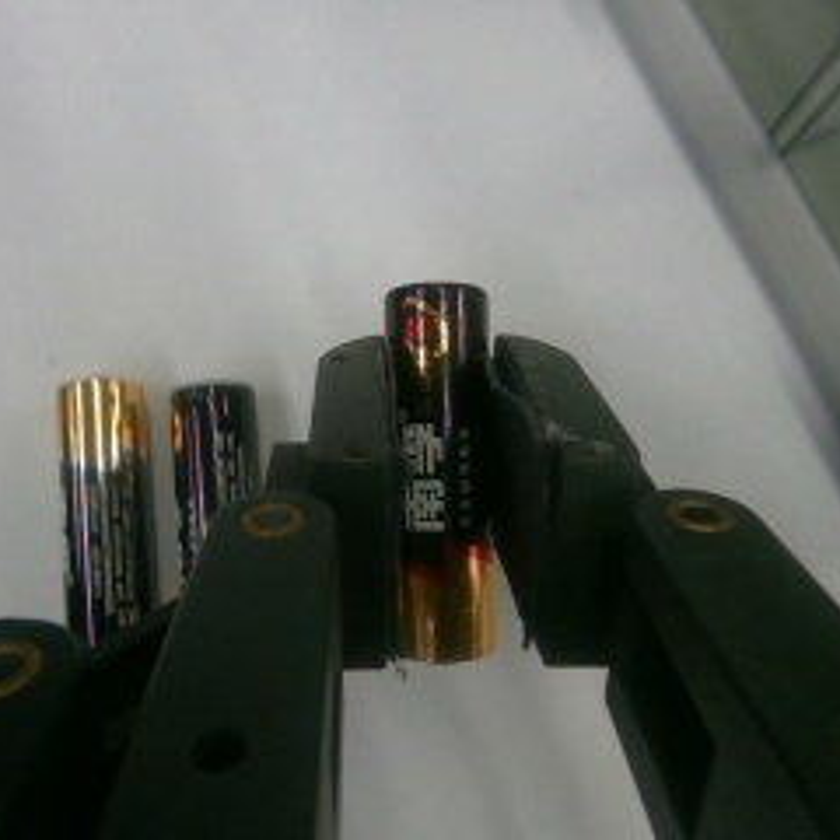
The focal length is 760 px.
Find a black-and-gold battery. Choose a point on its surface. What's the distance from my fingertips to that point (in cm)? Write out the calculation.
Where the fingertips would meet: pixel (444, 464), depth ≈ 11.2 cm
Black-and-gold battery: pixel (103, 411), depth ≈ 12.4 cm
Forward = object depth − fingertip depth = 12.4 − 11.2 = 1.2 cm
Right of the fingertips ≈ -5.4 cm
Down from the fingertips ≈ -0.8 cm
Total distance = √(forward² + right² + down²) = √(1.2² + (-5.4)² + (-0.8)²) = 5.6 cm
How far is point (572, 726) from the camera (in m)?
0.124
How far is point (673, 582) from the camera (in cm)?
6.4
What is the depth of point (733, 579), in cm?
6.4
